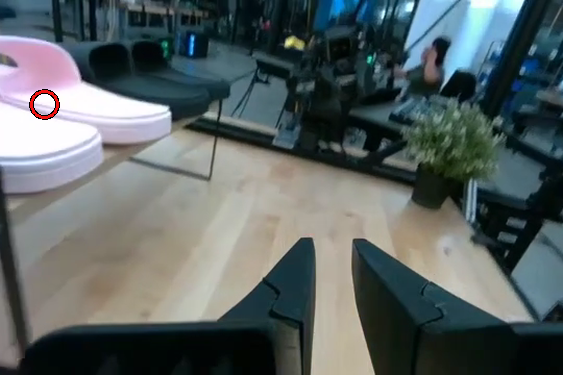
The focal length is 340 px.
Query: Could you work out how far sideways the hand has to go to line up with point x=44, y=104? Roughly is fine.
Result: Probably 230 mm left.
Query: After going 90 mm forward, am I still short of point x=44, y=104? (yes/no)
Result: Yes
